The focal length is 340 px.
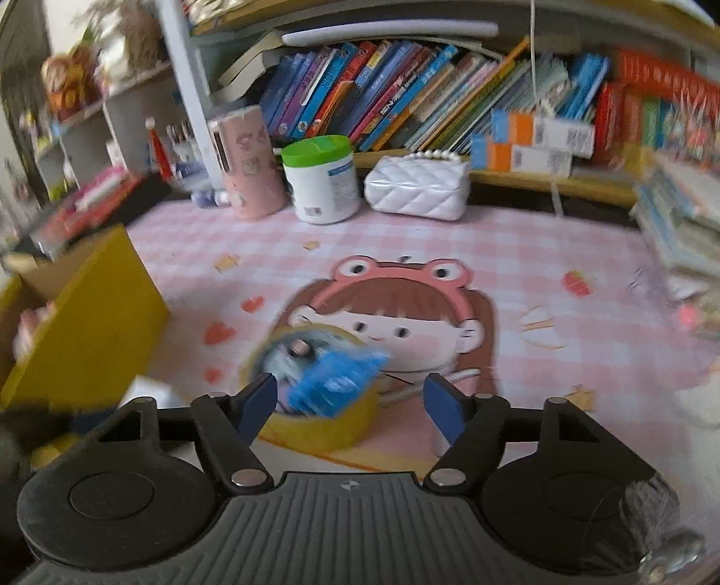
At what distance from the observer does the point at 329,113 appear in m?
0.501

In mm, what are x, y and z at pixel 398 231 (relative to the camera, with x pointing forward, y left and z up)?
(405, -46, 74)

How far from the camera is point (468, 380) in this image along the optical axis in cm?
23.7

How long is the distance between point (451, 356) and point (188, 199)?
65.0 cm

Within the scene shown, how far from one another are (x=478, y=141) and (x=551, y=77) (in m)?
0.158

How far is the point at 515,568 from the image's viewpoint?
1.28 inches

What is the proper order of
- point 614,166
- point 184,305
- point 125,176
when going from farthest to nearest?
point 125,176 > point 614,166 > point 184,305

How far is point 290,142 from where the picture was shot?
567mm

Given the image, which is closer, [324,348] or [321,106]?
[324,348]

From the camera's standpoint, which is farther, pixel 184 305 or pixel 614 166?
pixel 614 166

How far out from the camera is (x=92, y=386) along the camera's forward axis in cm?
20.4

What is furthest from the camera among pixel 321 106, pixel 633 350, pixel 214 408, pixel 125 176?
pixel 125 176

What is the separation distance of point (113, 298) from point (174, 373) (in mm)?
92

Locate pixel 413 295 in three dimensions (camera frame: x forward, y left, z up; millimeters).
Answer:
(317, -50, -3)

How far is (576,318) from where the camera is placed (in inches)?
10.33

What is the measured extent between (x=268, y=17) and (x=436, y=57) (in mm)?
299

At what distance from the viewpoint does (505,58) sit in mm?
354

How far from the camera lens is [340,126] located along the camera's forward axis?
518mm

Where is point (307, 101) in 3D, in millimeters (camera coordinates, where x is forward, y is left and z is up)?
(505, 86, 324)

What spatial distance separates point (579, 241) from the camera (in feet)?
1.137

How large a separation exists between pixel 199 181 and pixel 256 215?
354 millimetres

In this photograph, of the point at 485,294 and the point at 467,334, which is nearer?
the point at 467,334

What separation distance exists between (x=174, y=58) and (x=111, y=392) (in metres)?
0.533
